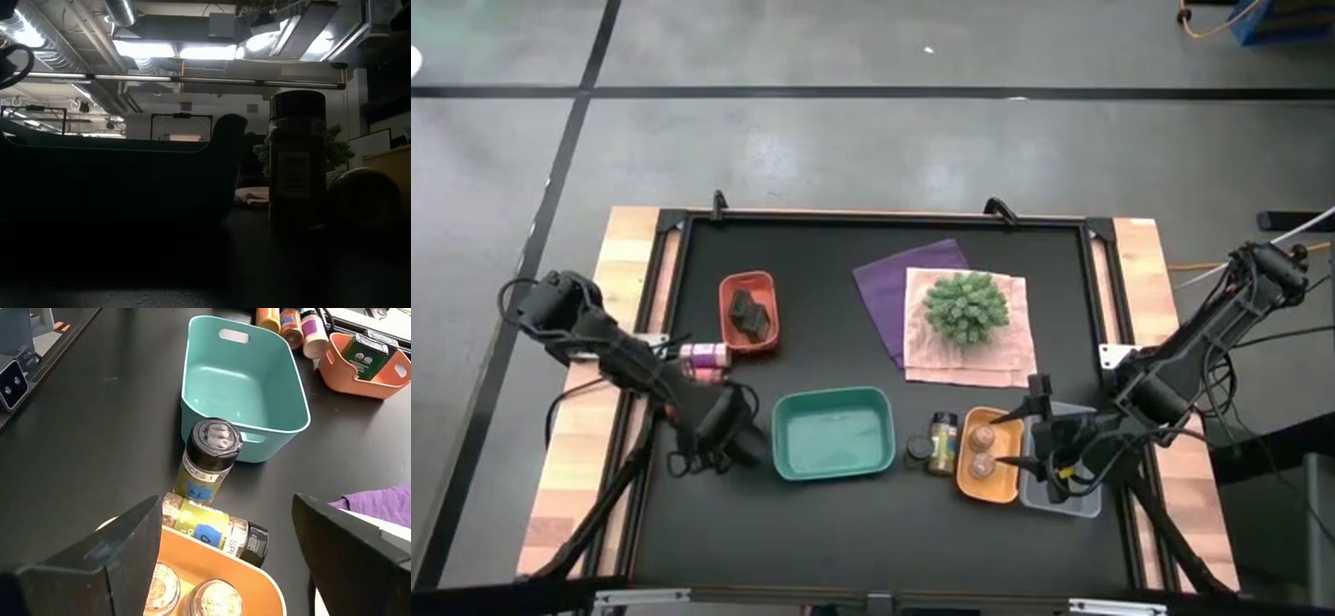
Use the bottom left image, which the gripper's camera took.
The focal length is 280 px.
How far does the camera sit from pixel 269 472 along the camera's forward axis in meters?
0.36

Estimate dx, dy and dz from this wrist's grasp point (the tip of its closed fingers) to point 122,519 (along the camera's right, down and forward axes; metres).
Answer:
(-0.032, -0.001, -0.028)

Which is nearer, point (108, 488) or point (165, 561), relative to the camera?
point (165, 561)

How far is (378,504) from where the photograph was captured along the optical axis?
1.196 feet

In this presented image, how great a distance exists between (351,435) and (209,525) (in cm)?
31.0

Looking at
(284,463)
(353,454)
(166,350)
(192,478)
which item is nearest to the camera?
(192,478)

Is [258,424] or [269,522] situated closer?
[269,522]

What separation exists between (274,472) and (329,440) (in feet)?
0.41

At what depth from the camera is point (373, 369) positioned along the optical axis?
1.519 ft

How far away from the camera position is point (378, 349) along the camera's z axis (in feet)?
1.44

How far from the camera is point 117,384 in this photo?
38.8cm

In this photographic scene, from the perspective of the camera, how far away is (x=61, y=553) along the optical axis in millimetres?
63

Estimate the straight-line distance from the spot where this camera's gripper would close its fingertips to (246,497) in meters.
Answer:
0.23

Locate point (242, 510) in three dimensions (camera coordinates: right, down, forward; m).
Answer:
(0.041, 0.055, 0.318)

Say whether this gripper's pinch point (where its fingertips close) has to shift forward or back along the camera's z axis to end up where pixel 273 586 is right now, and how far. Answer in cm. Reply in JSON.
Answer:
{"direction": "forward", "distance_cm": 10.5}

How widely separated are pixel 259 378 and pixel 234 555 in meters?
0.30

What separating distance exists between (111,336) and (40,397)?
170 mm

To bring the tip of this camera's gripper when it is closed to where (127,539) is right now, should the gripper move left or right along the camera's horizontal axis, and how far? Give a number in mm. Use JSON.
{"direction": "left", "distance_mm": 28}

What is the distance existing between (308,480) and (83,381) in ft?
1.08

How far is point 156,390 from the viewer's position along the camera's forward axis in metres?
0.40

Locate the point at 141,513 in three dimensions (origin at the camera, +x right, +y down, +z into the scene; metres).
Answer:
(-0.020, 0.016, 0.086)

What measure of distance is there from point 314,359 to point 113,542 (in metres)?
0.58

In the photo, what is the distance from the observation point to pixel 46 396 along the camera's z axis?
0.35 meters

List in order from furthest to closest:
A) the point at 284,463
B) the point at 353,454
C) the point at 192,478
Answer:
the point at 353,454, the point at 284,463, the point at 192,478

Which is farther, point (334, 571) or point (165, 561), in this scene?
point (165, 561)

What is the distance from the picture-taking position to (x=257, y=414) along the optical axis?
412mm

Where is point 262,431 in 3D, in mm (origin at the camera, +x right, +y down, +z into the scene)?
(58, -31, 288)
